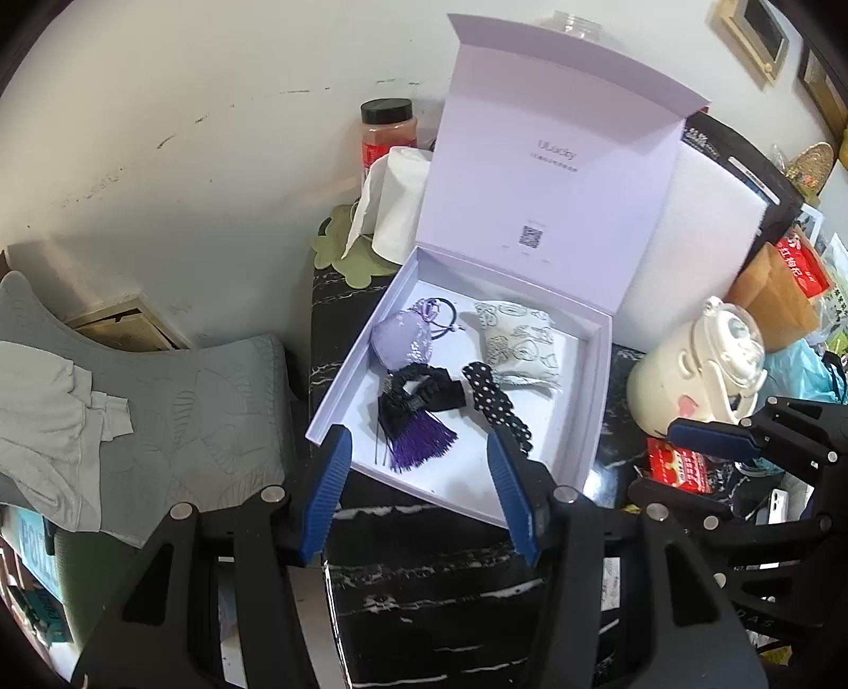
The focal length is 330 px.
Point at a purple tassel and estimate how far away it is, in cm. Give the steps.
Pixel: (425, 439)
Opposite edges: (397, 472), (439, 421)
Size in the image = √((439 − 397)² + (472 − 421)²) = 66 px
Real size ≈ 6.5 cm
Distance = focal length × real size / size in the image = 330 × 6.5 / 66 = 32.5 cm
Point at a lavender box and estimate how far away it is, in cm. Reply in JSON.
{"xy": [561, 135], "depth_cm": 24.8}
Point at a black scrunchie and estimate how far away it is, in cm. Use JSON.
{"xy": [493, 403], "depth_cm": 30.3}
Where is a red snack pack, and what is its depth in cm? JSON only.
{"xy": [678, 467], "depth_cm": 27.0}
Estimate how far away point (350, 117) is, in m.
0.38
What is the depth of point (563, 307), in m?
0.35
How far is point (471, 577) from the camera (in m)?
0.25
